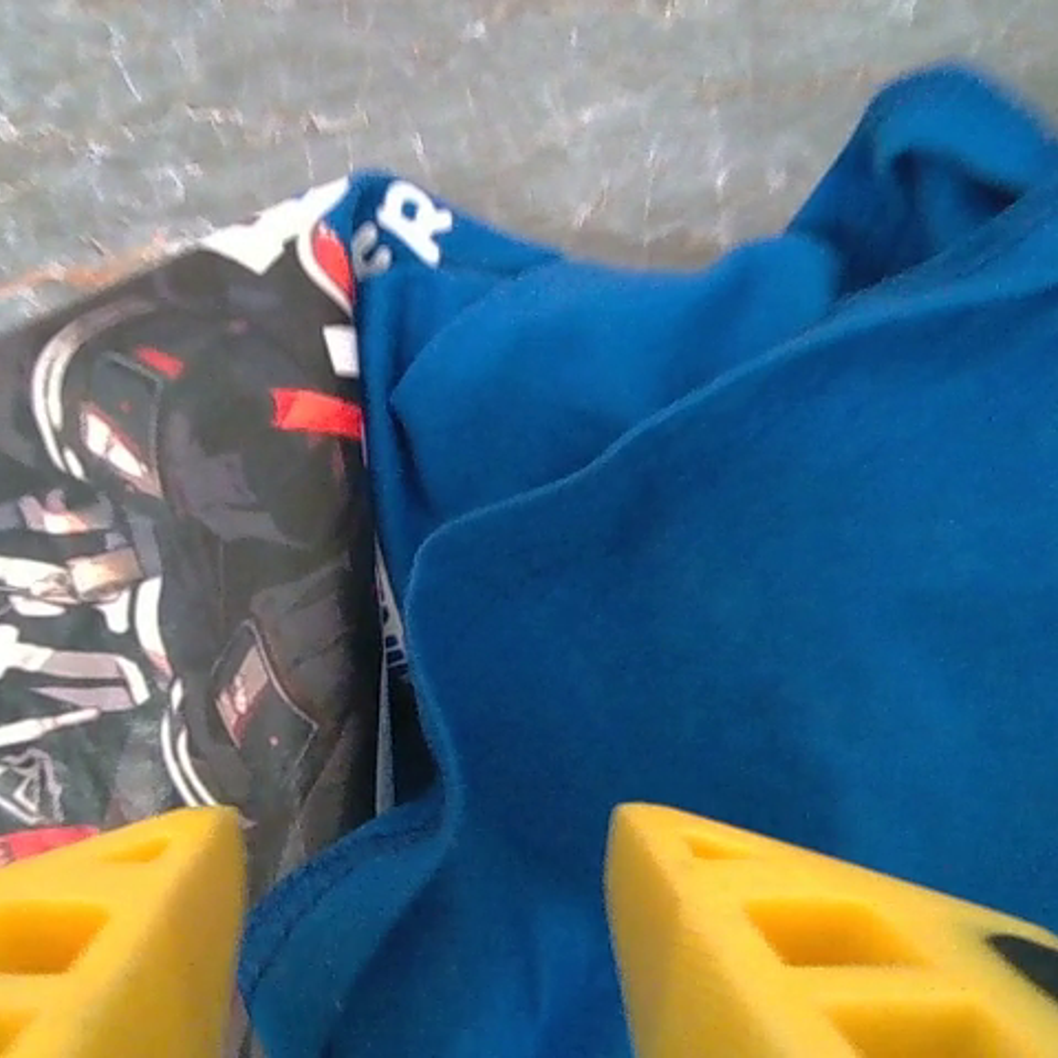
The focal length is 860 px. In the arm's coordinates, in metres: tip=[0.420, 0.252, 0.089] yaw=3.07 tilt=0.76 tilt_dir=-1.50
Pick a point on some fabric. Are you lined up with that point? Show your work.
Fabric: at (750, 534)
Where the gripper would land if lowered vertically: (443, 838)
Gap right in the picture ≈ 0.043 m
Gap up in the picture ≈ 0.040 m
Picture right, in the arm's axes = (cos(yaw), sin(yaw)) = (cos(3.07), sin(3.07)) = (-0.997, 0.072)
Picture up, in the arm's axes = (-sin(yaw), cos(yaw)) = (-0.072, -0.997)
Move = gap right · picture right + gap up · picture up = 0.043 · (-0.997, 0.072) + 0.040 · (-0.072, -0.997) = (-0.046, -0.037) m
Target = tip + move = (0.420, 0.252) + (-0.046, -0.037) = (0.374, 0.215) m
Length of the move = √((-0.046)² + (-0.037)²) = 0.059 m
Lined up (within 0.02 m)? 0.059 ≥ 0.02, so no
